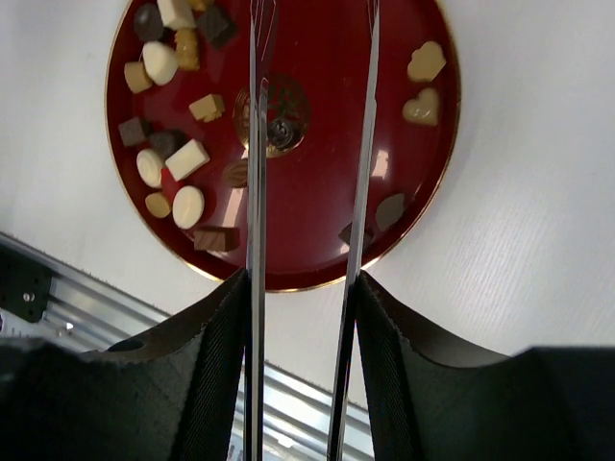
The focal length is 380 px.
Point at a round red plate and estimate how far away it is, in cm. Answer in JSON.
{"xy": [323, 36], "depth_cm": 30.0}
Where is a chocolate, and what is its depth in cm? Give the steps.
Location: (133, 130)
Edges: (121, 138), (148, 125)
Apparent size = √((148 − 121)² + (138 − 125)²) = 30 px
Real size ≈ 2.8 cm
Depth = focal length × real size / apparent size = 380 × 2.8 / 30 = 35.5 cm
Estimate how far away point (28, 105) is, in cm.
38.9
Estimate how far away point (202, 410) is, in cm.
7.4
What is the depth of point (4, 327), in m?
0.447
